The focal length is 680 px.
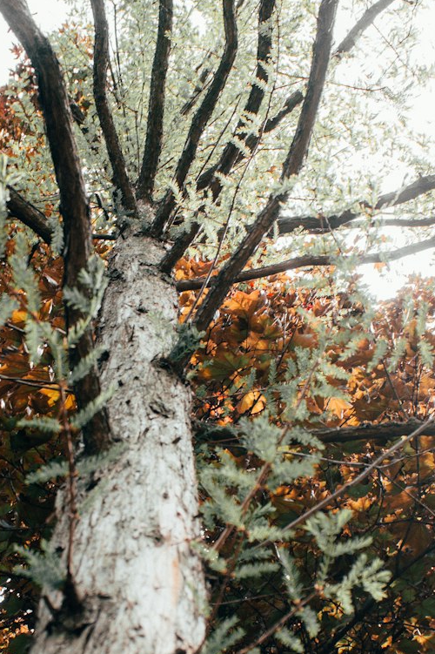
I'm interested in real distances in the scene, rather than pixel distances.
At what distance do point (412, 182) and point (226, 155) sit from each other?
102 cm

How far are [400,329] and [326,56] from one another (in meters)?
1.54

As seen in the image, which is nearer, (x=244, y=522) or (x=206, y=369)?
(x=244, y=522)

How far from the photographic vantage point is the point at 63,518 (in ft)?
5.50

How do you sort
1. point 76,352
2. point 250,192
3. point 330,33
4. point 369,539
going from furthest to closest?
1. point 250,192
2. point 330,33
3. point 76,352
4. point 369,539

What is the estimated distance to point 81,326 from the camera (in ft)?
4.49

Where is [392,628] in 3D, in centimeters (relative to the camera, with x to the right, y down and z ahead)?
(83, 142, 305)

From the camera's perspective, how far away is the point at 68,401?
275 centimetres

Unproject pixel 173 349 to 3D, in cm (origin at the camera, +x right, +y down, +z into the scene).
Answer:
(-15, 8, 234)

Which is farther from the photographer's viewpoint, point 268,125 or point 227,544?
point 268,125

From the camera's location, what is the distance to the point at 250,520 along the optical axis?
1.42 m

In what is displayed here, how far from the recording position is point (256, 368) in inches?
121

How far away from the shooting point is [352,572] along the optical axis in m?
1.35

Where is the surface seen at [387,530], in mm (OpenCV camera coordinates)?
(781, 934, 3037)

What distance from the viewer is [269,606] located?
3029mm

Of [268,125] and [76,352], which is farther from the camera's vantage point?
[268,125]

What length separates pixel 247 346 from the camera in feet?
11.0

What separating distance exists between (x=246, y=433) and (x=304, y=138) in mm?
1278

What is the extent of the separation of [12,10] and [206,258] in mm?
2008

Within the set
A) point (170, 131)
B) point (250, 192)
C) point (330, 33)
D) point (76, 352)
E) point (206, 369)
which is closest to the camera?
point (76, 352)

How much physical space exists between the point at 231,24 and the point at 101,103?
0.82 meters

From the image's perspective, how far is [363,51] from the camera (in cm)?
449

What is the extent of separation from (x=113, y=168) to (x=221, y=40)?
163 cm
